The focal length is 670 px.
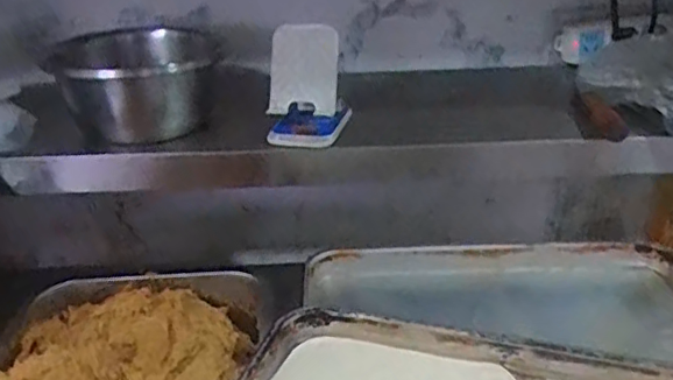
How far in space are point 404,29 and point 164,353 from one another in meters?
0.585

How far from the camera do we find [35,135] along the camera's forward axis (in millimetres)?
754

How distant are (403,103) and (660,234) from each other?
408 mm

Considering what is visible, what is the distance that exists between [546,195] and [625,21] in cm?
29.6

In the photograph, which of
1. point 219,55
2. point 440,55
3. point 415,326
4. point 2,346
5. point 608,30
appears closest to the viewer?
point 415,326

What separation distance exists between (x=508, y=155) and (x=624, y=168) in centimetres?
27.9

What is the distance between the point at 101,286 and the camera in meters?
0.726

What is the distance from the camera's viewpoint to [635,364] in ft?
1.735

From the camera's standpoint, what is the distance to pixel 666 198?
925mm

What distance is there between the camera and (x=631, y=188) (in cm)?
104.4

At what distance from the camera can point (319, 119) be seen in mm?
715

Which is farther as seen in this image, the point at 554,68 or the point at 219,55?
the point at 554,68

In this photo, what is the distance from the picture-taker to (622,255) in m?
0.742

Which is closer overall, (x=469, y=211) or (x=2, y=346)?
(x=2, y=346)

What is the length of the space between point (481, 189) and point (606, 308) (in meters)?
0.380

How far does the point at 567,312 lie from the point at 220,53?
18.18 inches

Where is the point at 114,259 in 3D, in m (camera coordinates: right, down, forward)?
(-0.346, 0.108, 1.053)

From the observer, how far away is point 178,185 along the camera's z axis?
0.748 m

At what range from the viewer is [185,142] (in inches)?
30.15

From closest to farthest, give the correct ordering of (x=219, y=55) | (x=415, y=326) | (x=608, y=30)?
(x=415, y=326)
(x=219, y=55)
(x=608, y=30)

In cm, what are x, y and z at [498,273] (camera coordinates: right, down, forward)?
(17.9, 9.2, 74.4)

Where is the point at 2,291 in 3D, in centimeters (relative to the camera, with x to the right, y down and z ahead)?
(-52.6, 16.1, 106.4)
